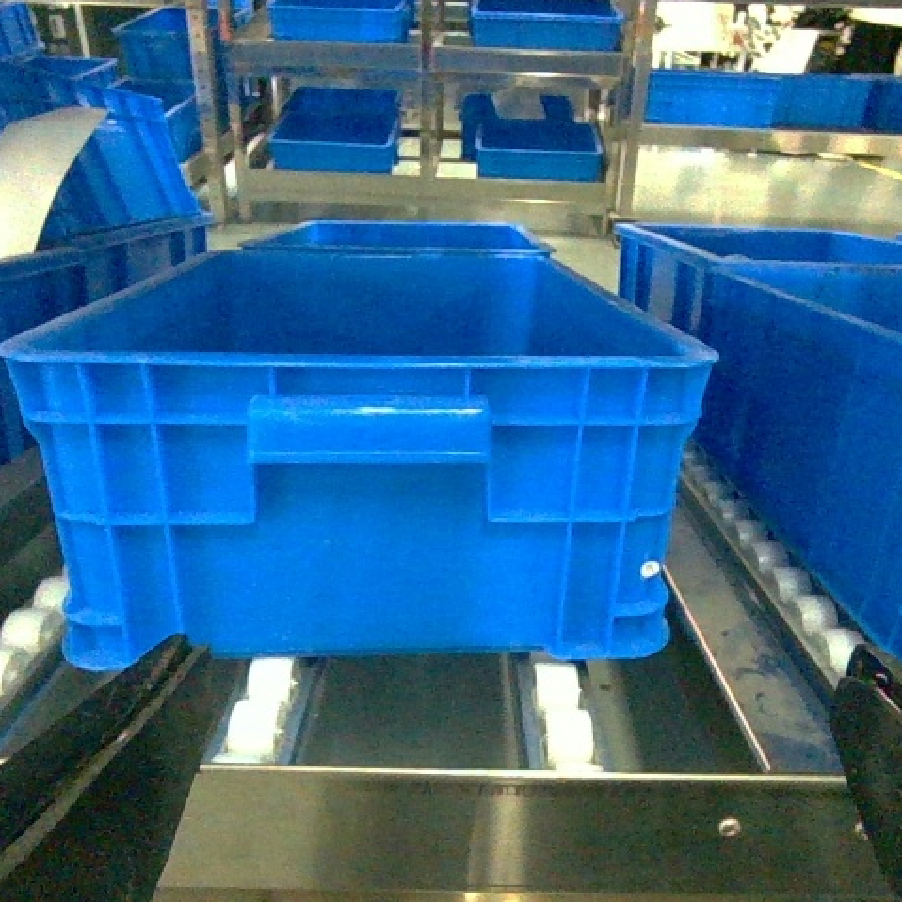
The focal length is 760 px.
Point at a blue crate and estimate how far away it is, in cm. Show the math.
Pixel: (507, 413)
Edge pixels: (46, 462), (680, 449)
Size in pixels = √((680 − 46)² + (462 − 449)²) = 634 px
Physical size ≈ 28.8 cm
Distance from the camera = focal length × physical size / size in pixels = 760 × 28.8 / 634 = 34.5 cm
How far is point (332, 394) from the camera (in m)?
0.325
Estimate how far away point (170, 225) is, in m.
0.952
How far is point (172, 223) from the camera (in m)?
0.963
